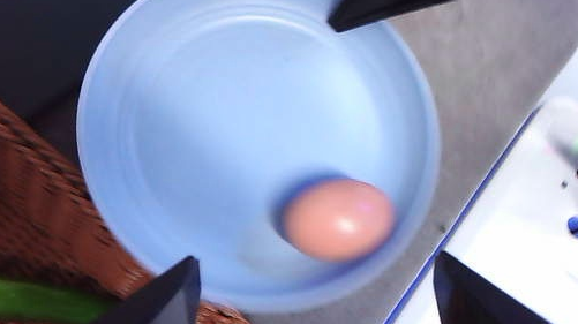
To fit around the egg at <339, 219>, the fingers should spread 6.0 cm.
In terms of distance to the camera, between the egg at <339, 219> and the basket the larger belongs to the basket.
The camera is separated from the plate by 29.8 cm.
